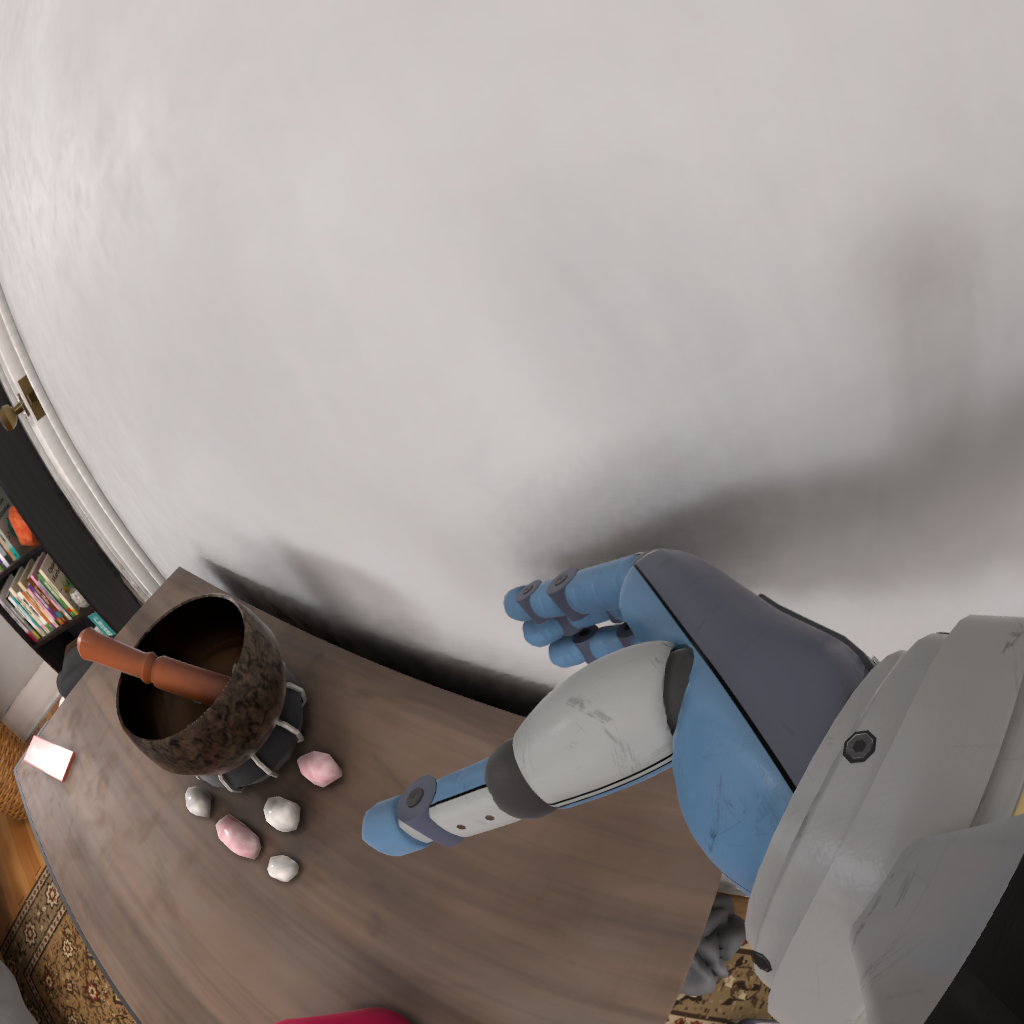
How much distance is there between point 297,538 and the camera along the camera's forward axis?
311mm

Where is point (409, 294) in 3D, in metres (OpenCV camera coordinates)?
(-0.036, -0.075, 0.147)

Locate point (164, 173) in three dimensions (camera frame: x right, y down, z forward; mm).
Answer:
(-175, -171, 142)

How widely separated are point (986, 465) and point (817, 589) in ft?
0.268

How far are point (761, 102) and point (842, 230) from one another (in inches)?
1.47

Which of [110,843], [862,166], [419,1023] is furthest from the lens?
[110,843]

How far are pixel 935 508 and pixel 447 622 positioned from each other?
26.7 centimetres

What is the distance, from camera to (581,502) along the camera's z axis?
0.177m

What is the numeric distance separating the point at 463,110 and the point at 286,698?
0.326 m

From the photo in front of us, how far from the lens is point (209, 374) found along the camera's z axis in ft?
0.757

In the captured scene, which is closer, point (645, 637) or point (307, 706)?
point (645, 637)

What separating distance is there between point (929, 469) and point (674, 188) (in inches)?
4.45

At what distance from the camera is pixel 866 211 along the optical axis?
73 mm

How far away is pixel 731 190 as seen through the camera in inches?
3.42

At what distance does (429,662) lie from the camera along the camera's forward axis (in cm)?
35.1

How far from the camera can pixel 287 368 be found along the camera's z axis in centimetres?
19.8

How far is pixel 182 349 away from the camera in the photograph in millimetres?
227

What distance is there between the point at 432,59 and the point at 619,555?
190 millimetres

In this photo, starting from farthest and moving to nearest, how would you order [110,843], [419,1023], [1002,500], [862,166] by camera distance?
1. [110,843]
2. [419,1023]
3. [1002,500]
4. [862,166]

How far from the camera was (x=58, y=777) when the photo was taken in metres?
0.236

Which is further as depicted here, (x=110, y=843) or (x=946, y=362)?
(x=110, y=843)

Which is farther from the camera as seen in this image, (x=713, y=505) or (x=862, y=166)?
(x=713, y=505)

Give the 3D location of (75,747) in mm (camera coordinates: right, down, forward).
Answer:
(-429, 231, 268)
